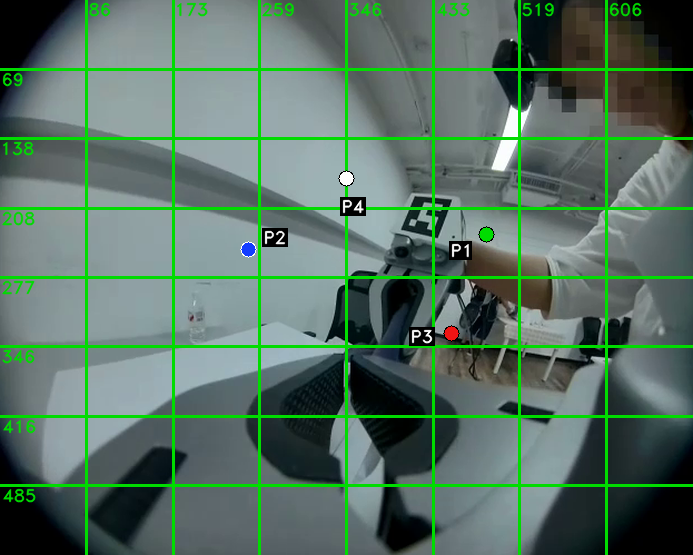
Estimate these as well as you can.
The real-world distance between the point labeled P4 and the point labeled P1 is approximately 2937 mm.
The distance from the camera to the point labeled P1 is 2546 mm.
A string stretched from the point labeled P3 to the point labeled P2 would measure 3547 mm.
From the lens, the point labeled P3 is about 2906 mm away.
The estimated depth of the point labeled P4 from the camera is 1228 mm.
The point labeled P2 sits 848 mm from the camera.
